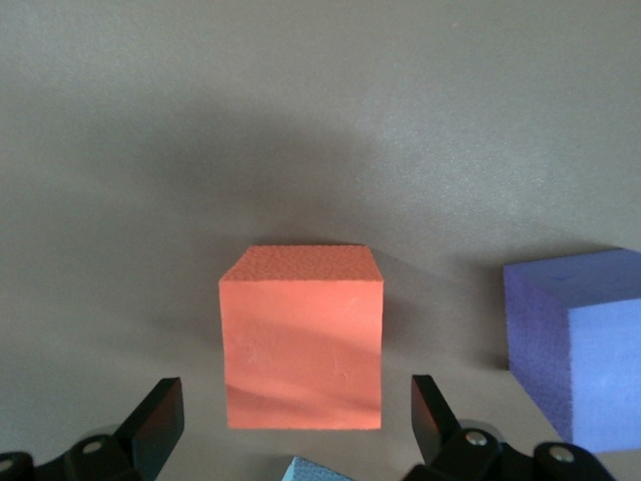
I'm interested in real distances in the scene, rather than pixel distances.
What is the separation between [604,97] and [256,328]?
17.9 centimetres

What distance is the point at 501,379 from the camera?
0.202m

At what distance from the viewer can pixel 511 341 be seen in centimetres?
19.2

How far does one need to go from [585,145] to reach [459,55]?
0.233ft

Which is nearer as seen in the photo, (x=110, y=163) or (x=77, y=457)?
(x=77, y=457)

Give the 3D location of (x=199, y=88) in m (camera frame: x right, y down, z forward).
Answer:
(-0.057, -0.072, 0.180)

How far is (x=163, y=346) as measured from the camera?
20.9 centimetres

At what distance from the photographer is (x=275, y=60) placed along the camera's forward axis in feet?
0.575

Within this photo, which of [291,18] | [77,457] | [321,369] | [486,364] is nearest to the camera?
[77,457]

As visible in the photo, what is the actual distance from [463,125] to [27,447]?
11.82 inches

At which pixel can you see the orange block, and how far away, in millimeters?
(301,342), 134 millimeters

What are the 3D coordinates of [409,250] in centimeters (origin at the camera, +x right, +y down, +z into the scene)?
(4.2, 0.4, 19.0)

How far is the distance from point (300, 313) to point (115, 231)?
121 millimetres

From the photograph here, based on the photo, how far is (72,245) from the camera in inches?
7.87

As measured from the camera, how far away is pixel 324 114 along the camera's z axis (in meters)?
0.179

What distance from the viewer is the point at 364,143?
18.1 cm

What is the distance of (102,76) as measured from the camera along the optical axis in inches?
7.14

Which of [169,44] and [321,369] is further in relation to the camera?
[169,44]
